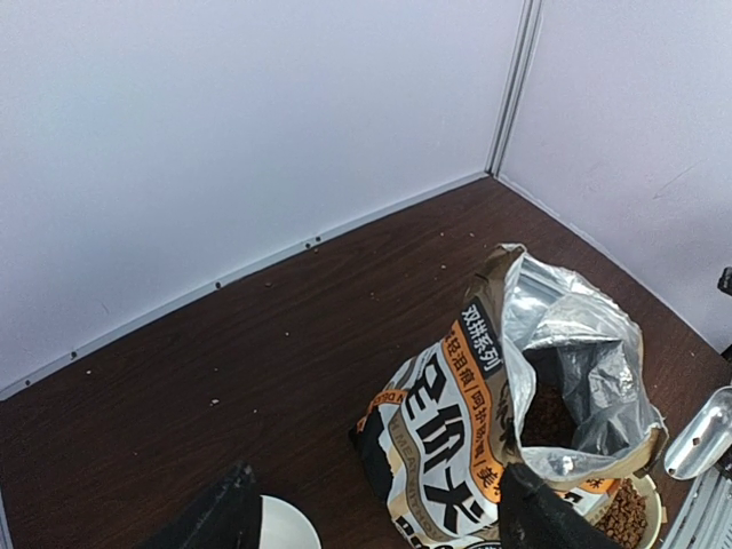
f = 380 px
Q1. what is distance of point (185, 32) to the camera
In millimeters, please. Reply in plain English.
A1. About 338 millimeters.

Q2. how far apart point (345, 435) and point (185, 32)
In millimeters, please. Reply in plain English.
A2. approx 509 millimeters

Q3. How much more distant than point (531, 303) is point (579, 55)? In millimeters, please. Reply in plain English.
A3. Looks like 344 millimeters.

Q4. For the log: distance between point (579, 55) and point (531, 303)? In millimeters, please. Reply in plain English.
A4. I get 658 millimeters.

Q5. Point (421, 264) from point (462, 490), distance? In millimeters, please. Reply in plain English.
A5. About 473 millimeters apart.

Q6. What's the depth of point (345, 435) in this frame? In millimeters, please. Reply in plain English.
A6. Estimated at 430 millimeters.

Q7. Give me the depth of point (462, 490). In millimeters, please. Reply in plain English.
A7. Close to 191 millimeters.

